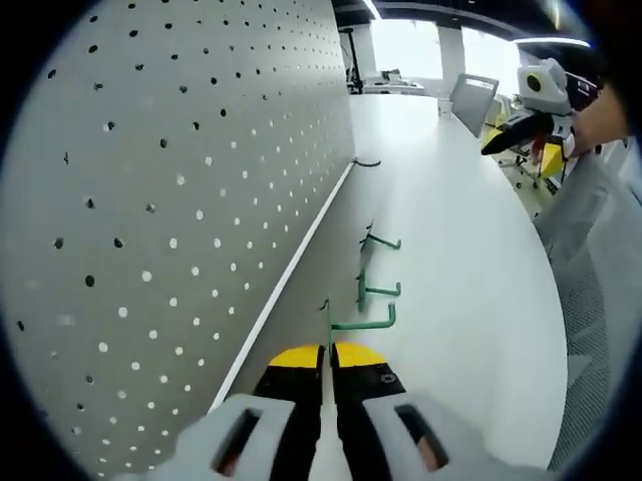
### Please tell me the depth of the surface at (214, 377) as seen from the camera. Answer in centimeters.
13.6 cm

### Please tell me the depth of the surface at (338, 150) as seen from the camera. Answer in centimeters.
33.1 cm

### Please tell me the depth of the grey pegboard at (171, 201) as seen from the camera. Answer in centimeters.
9.5 cm

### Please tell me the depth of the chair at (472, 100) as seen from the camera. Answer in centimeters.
68.1 cm

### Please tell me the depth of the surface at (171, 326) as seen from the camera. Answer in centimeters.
10.1 cm

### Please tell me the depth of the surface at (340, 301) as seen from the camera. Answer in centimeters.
20.5 cm

